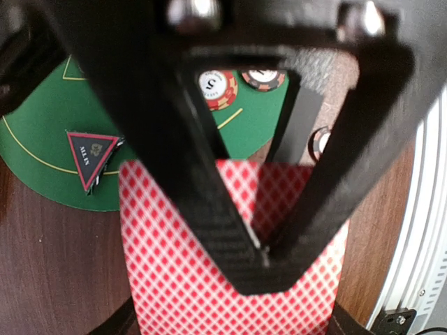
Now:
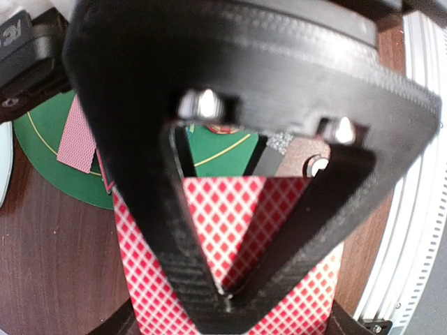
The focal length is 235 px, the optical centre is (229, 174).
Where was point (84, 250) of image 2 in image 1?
[71, 257]
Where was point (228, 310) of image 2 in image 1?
moved
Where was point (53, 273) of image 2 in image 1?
[45, 284]
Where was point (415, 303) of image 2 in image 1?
[440, 288]
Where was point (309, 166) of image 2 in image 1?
[315, 141]
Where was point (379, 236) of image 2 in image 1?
[399, 218]
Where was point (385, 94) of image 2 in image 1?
out of view
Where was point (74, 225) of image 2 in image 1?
[58, 231]
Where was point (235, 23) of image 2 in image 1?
out of view
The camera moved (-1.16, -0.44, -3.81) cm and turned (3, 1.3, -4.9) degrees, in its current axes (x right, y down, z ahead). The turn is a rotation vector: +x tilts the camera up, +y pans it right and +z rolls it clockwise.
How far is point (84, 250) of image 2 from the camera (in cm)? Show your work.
Match in image 1: (71, 257)
Lens distortion: too large to triangulate
Estimated depth ≈ 24.1 cm
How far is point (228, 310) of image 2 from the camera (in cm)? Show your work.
Match in image 1: it moved, so can't triangulate
Estimated depth ≈ 5.3 cm
